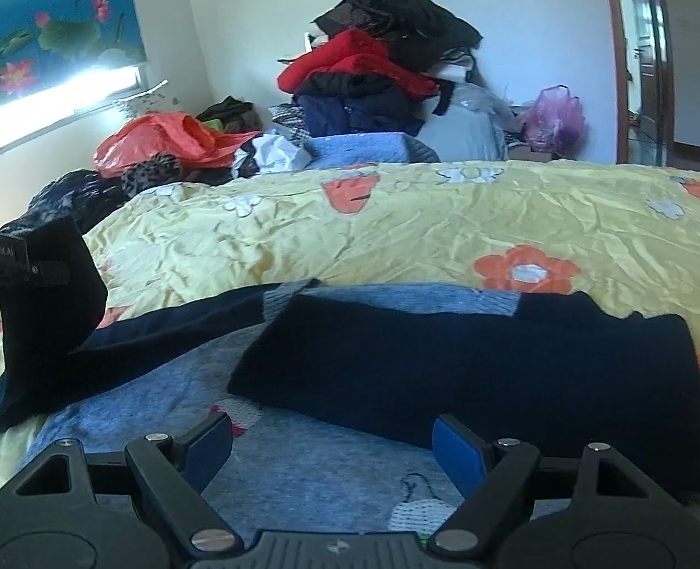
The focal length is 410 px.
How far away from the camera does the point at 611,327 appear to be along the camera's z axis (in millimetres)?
248

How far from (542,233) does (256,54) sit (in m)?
2.677

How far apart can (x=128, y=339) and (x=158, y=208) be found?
417mm

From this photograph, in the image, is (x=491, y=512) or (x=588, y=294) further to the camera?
(x=588, y=294)

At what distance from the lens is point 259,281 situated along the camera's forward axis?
0.407 m

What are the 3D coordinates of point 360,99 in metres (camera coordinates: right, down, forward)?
(0.048, -0.771, 1.603)

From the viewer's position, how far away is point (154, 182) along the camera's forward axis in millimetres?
840

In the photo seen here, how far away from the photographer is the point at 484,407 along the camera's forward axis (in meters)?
0.204

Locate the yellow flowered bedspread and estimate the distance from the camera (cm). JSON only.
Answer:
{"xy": [453, 217], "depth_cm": 47.2}

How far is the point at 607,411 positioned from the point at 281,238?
399 millimetres

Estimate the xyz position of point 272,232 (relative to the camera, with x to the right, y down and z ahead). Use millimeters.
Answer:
(-97, -67, 516)

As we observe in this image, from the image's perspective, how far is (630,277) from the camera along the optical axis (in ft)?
1.024

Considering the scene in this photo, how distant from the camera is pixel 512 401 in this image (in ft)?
0.666

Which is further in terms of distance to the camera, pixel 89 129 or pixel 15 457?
pixel 89 129

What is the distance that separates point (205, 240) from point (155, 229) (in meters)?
0.146

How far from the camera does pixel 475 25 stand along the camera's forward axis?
1870 millimetres

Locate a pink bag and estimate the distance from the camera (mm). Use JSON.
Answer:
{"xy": [553, 117], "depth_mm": 1698}

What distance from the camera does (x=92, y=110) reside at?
1.900 m

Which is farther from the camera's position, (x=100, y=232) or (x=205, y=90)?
(x=205, y=90)
